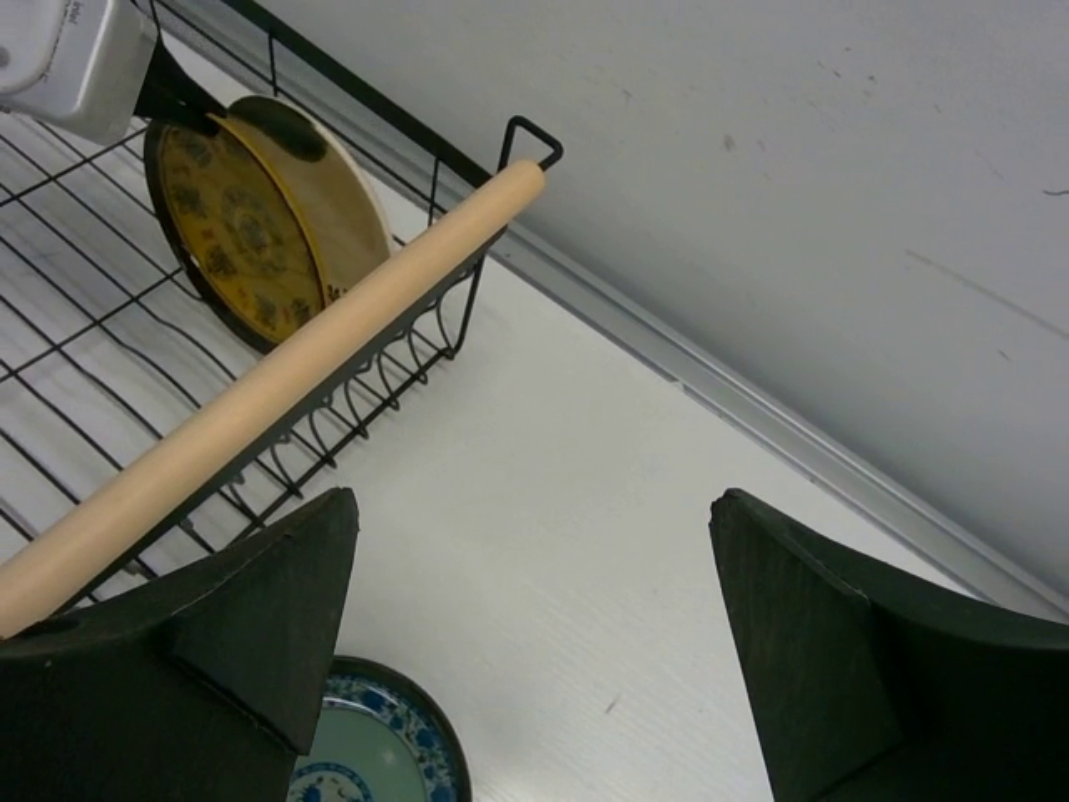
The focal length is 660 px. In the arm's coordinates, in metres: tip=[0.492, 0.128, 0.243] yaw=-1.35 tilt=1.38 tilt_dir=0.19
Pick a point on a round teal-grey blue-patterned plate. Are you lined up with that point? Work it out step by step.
Round teal-grey blue-patterned plate: at (388, 747)
Going straight down, the gripper lands at: (455, 674)
Offset right in the image ~ -0.033 m
Offset up in the image ~ -0.037 m
Image right, in the arm's axes = (cos(yaw), sin(yaw)) = (cos(-1.35), sin(-1.35)) = (0.219, -0.976)
Image up, in the arm's axes = (-sin(yaw), cos(yaw)) = (0.976, 0.219)
Move = offset right * image right + offset up * image up = -0.033 * (0.219, -0.976) + (-0.037) * (0.976, 0.219) = (-0.043, 0.024) m
Goal = tip + move = (0.492, 0.128) + (-0.043, 0.024) = (0.449, 0.152) m
Length of the move = sqrt((-0.043)**2 + 0.024**2) = 0.049 m
Lined up (within 0.02 m)? 0.049 >= 0.02, so no
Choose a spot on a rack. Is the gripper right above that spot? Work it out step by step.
Rack: at (112, 351)
Going straight down, the gripper lands at: (455, 674)
Offset right in the image ~ -0.232 m
Offset up in the image ~ 0.187 m
Image right, in the arm's axes = (cos(yaw), sin(yaw)) = (cos(-1.35), sin(-1.35)) = (0.219, -0.976)
Image up, in the arm's axes = (-sin(yaw), cos(yaw)) = (0.976, 0.219)
Move = offset right * image right + offset up * image up = -0.232 * (0.219, -0.976) + 0.187 * (0.976, 0.219) = (0.132, 0.267) m
Goal = tip + move = (0.492, 0.128) + (0.132, 0.267) = (0.624, 0.395) m
Length of the move = sqrt(0.132**2 + 0.267**2) = 0.298 m
Lined up (within 0.02 m)? 0.298 >= 0.02, so no
